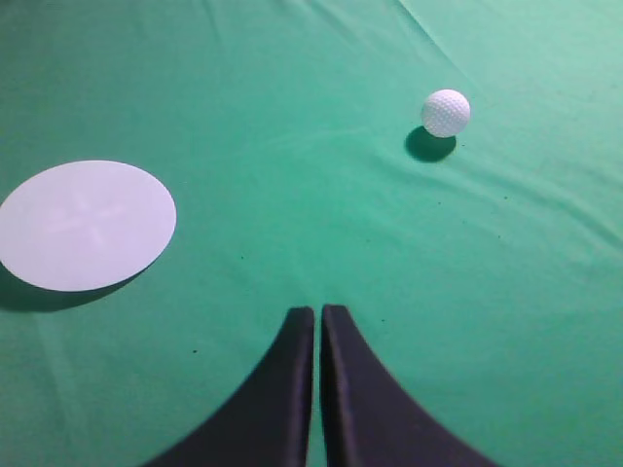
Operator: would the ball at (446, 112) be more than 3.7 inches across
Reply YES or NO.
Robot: NO
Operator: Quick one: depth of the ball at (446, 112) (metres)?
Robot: I'd say 0.39 metres.
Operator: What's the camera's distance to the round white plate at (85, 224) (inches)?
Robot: 13 inches, roughly.
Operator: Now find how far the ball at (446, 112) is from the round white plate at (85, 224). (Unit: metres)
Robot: It's about 0.29 metres.
